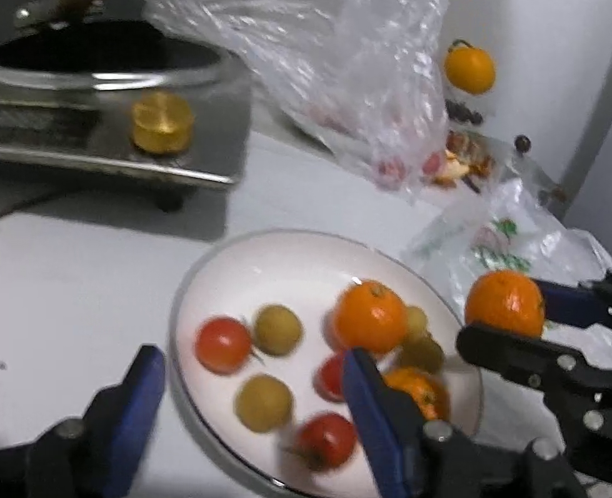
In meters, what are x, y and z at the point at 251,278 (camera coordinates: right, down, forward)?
(-0.033, 0.018, 0.231)

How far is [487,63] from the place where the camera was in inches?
22.47

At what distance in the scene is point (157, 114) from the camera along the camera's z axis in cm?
20.6

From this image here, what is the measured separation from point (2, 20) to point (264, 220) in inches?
13.78

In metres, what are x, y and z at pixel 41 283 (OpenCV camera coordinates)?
(-0.160, 0.020, 0.193)

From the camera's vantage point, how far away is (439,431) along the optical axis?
7.8cm

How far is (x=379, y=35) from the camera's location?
348 mm

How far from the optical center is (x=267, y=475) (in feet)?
0.414

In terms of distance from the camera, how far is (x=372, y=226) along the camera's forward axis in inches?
14.28

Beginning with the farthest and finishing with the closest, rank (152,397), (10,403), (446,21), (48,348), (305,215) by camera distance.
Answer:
(446,21)
(305,215)
(48,348)
(10,403)
(152,397)

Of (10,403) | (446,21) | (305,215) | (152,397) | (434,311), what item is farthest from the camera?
(446,21)

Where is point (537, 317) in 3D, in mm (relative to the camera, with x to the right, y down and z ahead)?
(99, 27, 139)

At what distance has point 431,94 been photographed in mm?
439

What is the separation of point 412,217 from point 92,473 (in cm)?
39.0

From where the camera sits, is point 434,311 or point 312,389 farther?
point 434,311

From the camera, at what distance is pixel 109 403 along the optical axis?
0.080m

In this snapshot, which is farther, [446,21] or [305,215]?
[446,21]

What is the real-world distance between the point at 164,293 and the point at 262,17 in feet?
1.305

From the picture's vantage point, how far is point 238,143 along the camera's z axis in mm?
246

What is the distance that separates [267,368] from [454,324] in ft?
0.408

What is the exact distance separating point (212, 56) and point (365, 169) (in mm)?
214

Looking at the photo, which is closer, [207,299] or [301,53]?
[207,299]

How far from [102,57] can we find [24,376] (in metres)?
0.267
